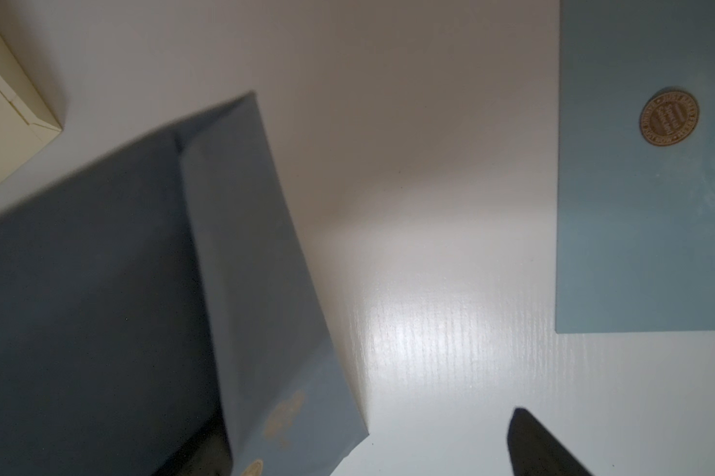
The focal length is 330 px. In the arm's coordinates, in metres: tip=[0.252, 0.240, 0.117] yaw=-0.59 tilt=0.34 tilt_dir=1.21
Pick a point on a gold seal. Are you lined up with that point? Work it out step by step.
Gold seal: pixel (669, 115)
Spot straight below the gripper: (384, 307)
Offset right in the picture ≈ 0.153 m
Offset up in the picture ≈ 0.107 m
Picture right, in the arm's axes = (cos(yaw), sin(yaw)) = (cos(-0.59), sin(-0.59)) = (0.831, -0.556)
Picture up, in the arm's axes = (-sin(yaw), cos(yaw)) = (0.556, 0.831)
Move = offset right × picture right + offset up × picture up = 0.153 × (0.831, -0.556) + 0.107 × (0.556, 0.831) = (0.187, 0.004) m
Goal = tip + move = (0.252, 0.240) + (0.187, 0.004) = (0.439, 0.244) m
Length of the move = √(0.187² + 0.004²) = 0.187 m
Lined up (within 0.02 m)? 0.187 ≥ 0.02, so no
